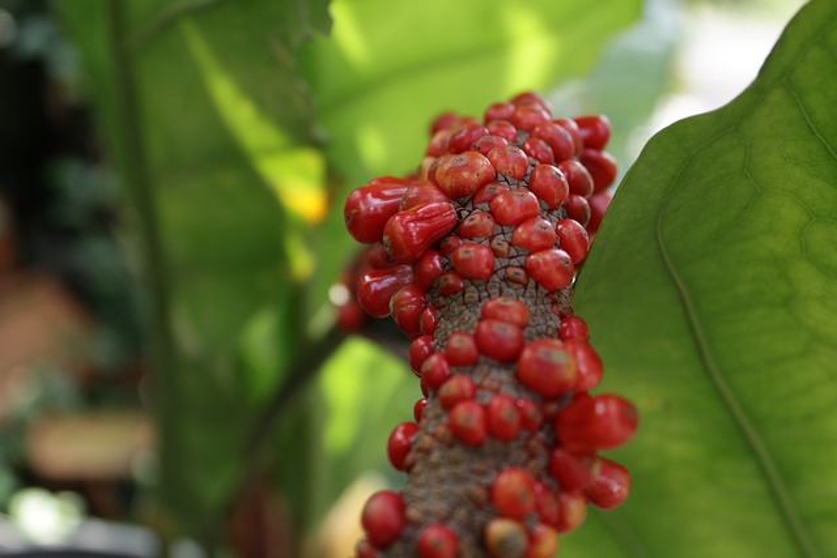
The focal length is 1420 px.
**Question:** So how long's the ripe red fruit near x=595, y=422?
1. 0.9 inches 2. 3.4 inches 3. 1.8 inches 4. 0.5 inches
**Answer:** 4.

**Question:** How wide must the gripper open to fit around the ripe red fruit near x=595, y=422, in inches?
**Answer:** 0.3 inches

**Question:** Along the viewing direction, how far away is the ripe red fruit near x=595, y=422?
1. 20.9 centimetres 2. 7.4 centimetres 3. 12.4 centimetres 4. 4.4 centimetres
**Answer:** 1.

